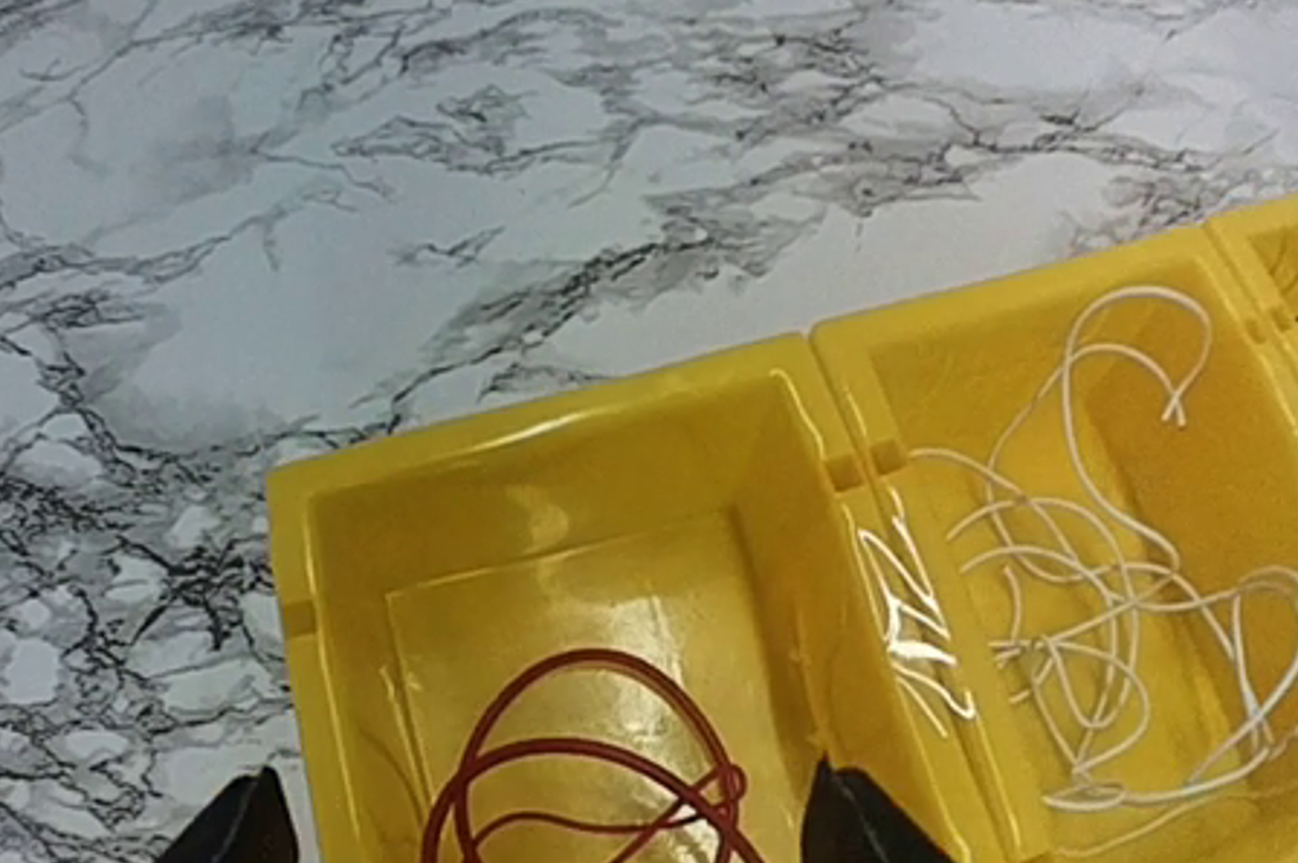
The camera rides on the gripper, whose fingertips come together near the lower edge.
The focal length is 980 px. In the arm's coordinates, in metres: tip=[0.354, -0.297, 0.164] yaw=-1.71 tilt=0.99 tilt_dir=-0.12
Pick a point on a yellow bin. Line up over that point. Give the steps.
Yellow bin: pixel (1247, 487)
Where the gripper would land: (572, 850)
Offset right in the image: about 0.171 m
Offset up in the image: about 0.064 m
Image right, in the arm's axes = (cos(yaw), sin(yaw)) = (cos(-1.71), sin(-1.71)) = (-0.139, -0.990)
Image up, in the arm's axes = (-sin(yaw), cos(yaw)) = (0.990, -0.139)
Move = offset right * image right + offset up * image up = 0.171 * (-0.139, -0.990) + 0.064 * (0.990, -0.139) = (0.040, -0.178) m
New position = tip + move = (0.354, -0.297) + (0.040, -0.178) = (0.394, -0.475) m
Distance to move = sqrt(0.040^2 + (-0.178)^2) = 0.182 m
Lined up already (within 0.02 m)? 0.182 >= 0.02, so no
